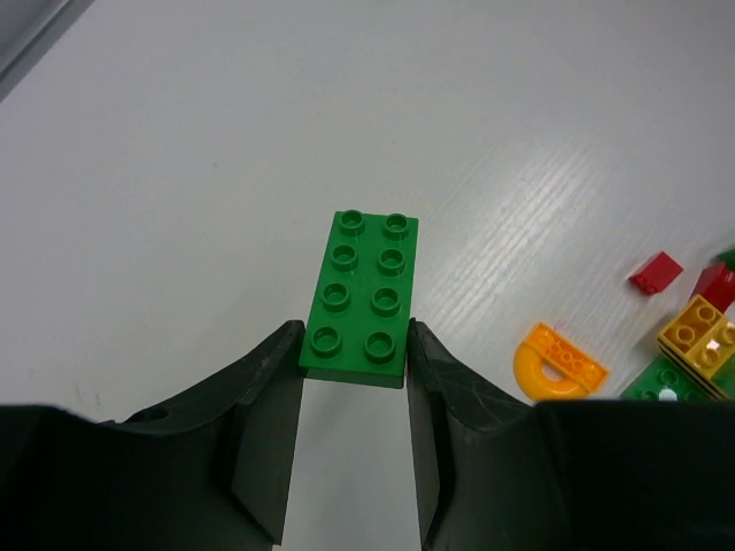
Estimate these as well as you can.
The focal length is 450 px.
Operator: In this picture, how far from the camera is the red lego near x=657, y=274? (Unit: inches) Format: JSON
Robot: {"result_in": 10.1}
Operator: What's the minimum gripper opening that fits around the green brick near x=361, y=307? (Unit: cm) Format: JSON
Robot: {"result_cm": 3.1}
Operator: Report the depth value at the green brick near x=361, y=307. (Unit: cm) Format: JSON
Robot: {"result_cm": 14.1}
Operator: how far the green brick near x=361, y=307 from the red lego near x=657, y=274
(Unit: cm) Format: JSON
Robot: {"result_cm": 20.4}
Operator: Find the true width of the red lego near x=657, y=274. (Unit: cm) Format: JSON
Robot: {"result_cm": 2.4}
